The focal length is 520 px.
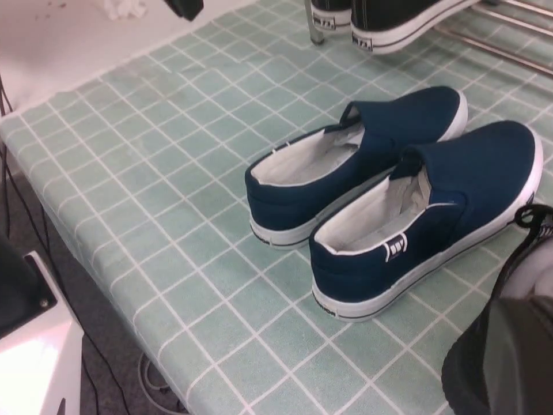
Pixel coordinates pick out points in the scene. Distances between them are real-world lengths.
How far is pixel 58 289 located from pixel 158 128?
0.252 m

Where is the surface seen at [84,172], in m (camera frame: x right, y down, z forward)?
(-0.230, -0.042, 0.654)

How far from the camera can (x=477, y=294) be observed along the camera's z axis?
426 millimetres

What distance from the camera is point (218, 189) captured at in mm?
586

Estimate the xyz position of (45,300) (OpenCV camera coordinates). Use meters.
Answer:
(-0.218, 0.088, 0.515)

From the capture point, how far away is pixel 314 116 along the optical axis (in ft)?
2.130

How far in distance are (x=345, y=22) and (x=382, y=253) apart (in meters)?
0.339

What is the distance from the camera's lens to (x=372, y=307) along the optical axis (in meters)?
0.420

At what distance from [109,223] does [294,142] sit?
0.731 feet

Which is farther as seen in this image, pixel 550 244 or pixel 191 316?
pixel 191 316

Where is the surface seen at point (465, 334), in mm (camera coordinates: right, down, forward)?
(139, 93, 374)

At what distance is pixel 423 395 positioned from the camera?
375 mm

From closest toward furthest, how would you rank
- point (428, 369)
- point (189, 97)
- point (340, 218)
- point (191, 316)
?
point (428, 369) < point (340, 218) < point (191, 316) < point (189, 97)

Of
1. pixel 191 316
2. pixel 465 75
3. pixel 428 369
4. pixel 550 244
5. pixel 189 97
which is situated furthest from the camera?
pixel 189 97

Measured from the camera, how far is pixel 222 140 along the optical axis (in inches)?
25.62

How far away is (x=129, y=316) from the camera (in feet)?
1.598

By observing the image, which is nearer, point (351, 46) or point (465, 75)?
point (465, 75)

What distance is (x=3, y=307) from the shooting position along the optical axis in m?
0.486

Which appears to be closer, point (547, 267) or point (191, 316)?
point (547, 267)

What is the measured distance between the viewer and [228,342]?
441 millimetres

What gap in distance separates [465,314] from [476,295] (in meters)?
0.022

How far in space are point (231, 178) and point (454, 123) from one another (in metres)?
0.248

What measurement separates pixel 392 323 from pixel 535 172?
0.612ft
